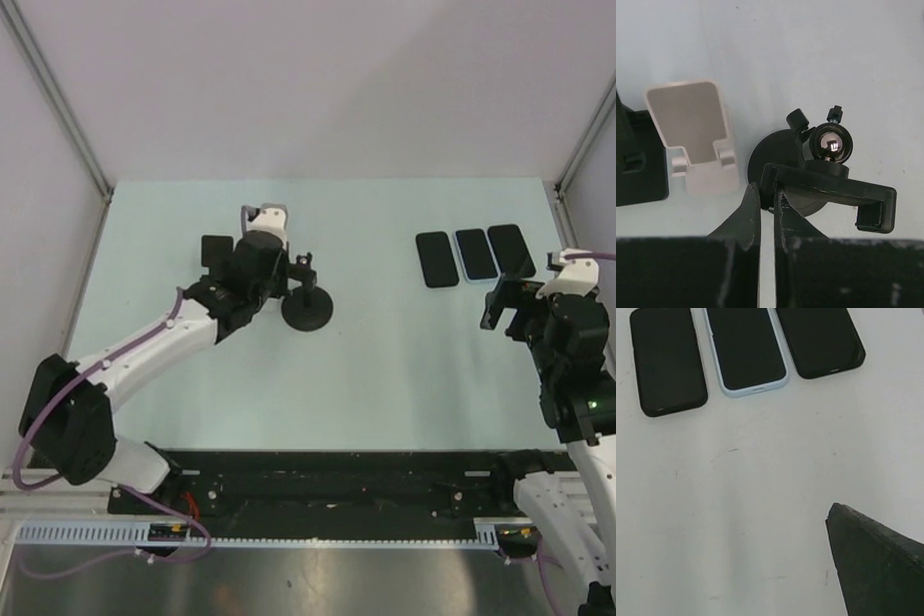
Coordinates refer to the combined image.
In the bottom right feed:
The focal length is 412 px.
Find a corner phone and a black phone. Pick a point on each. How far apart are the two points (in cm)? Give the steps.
Corner phone: at (815, 320), depth ≈ 46.3 cm
Black phone: at (667, 356), depth ≈ 46.8 cm
Difference across the image ≈ 17.3 cm
Depth difference = 46.8 - 46.3 = 0.5 cm
Distance = √(difference across the image² + depth difference²) = √(17.3² + 0.5²) = 17.3 cm
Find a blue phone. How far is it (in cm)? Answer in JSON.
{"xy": [747, 338], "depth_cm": 46.2}
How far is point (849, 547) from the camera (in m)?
0.13
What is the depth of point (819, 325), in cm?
46.0
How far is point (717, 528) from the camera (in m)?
0.40
